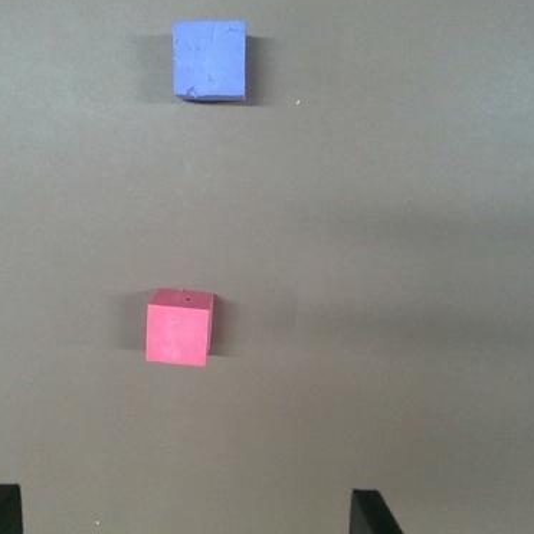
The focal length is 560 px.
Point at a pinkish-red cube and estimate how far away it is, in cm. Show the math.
Pixel: (180, 314)
Opposite edges: (175, 363), (182, 289)
Size in the image = √((182 - 175)² + (363 - 289)²) = 74 px
Physical size ≈ 7.7 cm
Depth = focal length · physical size / size in the image = 560 · 7.7 / 74 = 58.3 cm
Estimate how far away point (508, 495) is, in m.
0.640
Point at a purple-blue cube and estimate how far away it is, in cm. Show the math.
Pixel: (209, 48)
Opposite edges: (209, 20), (209, 100)
Size in the image = 100 - 20 = 80 px
Physical size ≈ 6.3 cm
Depth = focal length · physical size / size in the image = 560 · 6.3 / 80 = 44.1 cm
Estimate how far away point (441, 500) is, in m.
0.647
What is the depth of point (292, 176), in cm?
55.1
